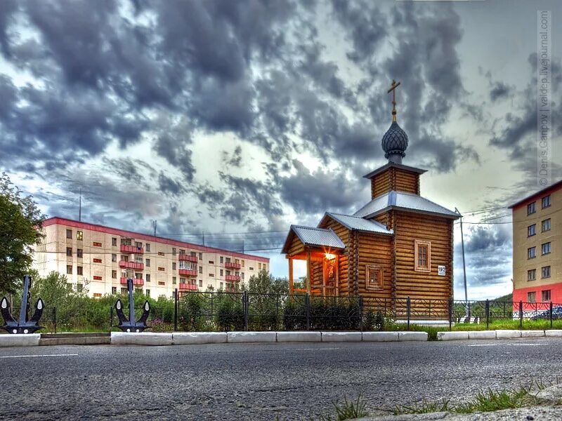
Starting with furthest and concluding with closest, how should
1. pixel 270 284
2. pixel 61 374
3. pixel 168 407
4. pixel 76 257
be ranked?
pixel 76 257, pixel 270 284, pixel 61 374, pixel 168 407

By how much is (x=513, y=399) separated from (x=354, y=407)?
121 centimetres

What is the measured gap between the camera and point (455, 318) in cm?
2266

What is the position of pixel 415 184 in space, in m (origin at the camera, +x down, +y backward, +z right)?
(-1.73, -30.28, 8.82)

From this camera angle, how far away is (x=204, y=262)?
78.0m

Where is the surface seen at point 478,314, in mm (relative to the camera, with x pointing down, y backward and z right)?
(4790, -21203, 9048)

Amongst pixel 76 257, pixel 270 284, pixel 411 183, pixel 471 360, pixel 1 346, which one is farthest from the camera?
pixel 76 257

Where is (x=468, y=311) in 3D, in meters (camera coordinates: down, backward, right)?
(4.76, -21.67, 8.82)

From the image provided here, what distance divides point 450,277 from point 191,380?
25.4 metres

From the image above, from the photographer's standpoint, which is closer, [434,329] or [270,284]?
[434,329]

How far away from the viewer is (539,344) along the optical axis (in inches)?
483

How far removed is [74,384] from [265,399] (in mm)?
2195

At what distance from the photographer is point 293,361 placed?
7379mm

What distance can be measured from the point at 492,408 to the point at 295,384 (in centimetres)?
222

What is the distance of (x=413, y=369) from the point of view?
253 inches

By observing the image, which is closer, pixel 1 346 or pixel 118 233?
pixel 1 346

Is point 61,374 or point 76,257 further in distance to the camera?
point 76,257

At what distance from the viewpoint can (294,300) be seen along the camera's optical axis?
1597cm

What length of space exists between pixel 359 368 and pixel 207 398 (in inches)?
114

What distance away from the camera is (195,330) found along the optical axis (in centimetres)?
1473

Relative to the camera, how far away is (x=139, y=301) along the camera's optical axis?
108 feet

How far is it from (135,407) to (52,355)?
5027 millimetres

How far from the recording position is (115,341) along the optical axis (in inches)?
478
